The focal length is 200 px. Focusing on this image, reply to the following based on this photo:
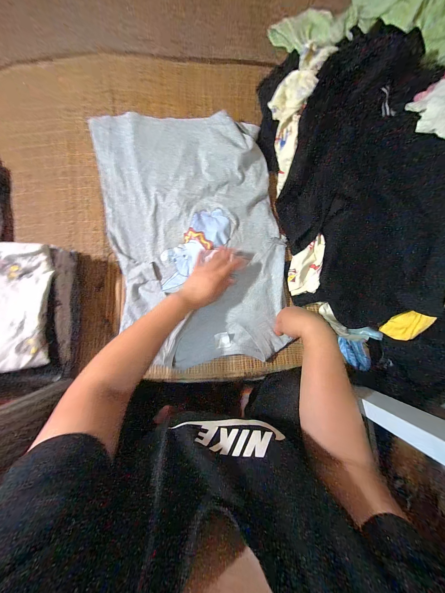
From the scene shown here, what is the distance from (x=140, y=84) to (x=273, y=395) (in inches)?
30.62

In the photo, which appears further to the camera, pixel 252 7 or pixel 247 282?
pixel 252 7

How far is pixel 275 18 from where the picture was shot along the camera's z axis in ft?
1.832

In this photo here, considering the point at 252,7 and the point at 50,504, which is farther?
the point at 252,7

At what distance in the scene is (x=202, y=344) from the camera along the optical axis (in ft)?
1.481

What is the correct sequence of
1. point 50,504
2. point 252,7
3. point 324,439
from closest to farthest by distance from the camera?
point 50,504, point 324,439, point 252,7

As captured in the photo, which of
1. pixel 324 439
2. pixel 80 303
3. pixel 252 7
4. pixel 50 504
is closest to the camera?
pixel 50 504

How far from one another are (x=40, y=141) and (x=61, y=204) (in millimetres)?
182

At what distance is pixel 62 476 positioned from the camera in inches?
8.57

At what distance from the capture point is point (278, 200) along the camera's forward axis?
515mm

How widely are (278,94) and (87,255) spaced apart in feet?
1.886

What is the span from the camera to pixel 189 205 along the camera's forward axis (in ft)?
1.638

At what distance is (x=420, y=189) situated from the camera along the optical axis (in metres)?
0.327

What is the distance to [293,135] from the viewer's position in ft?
1.511

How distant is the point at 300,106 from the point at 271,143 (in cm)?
8.7

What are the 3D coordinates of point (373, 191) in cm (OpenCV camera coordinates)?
(28.2, -19.6, 38.1)

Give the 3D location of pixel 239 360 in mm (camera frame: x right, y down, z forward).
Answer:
(38, 140, 449)

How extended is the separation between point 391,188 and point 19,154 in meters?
0.828

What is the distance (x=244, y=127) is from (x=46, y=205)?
50.5 cm

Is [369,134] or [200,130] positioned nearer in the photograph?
[369,134]

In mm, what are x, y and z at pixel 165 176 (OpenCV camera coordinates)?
(-140, -297, 504)

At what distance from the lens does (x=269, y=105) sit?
0.475 meters

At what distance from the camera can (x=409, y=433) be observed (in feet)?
0.793
